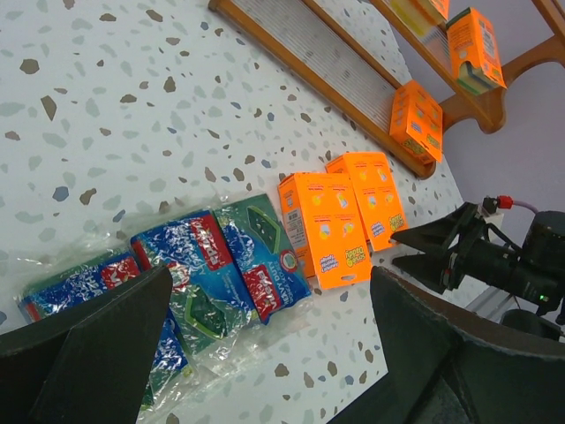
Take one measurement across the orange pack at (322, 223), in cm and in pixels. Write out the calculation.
Real span ≈ 15.1 cm
Edges: (310, 173), (337, 286)
Apparent span = sqrt((337 - 310)^2 + (286 - 173)^2) = 116 px
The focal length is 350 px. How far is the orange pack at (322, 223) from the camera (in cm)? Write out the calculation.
Distance = focal length * real span / apparent span = 350 * 15.1 / 116 = 45.6 cm
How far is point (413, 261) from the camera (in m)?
0.545
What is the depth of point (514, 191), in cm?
73.7
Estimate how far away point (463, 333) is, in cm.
7.7
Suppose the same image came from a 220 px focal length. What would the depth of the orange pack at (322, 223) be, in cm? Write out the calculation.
Distance = focal length * real span / apparent span = 220 * 15.1 / 116 = 28.6 cm
